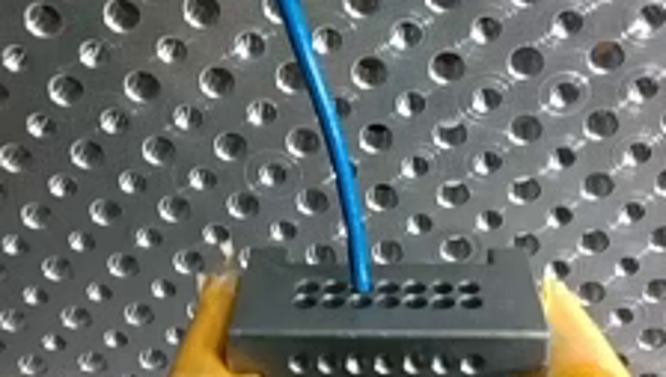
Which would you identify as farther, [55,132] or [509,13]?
[55,132]

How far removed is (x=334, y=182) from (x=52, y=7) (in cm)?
8.7

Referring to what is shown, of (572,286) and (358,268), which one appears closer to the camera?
(358,268)

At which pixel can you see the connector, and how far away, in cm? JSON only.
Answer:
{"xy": [390, 316], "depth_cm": 11.6}

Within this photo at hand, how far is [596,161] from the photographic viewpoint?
243mm

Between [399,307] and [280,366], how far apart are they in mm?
17

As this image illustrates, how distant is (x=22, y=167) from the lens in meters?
0.257

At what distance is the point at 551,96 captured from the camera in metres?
0.235

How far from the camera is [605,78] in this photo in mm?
228

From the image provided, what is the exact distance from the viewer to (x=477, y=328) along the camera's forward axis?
0.113m

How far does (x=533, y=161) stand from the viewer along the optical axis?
0.244 meters

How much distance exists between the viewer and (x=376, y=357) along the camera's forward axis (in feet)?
0.377

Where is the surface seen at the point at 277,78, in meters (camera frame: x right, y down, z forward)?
(-0.014, -0.029, 0.235)

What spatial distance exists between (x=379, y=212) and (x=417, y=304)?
13.8 cm

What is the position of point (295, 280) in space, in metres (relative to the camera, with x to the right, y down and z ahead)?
(-0.005, 0.013, 0.124)

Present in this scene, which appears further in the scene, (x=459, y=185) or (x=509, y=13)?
(x=459, y=185)

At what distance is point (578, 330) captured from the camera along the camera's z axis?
0.121 metres

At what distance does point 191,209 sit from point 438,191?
71 mm

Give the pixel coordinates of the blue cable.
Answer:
(316, 81)
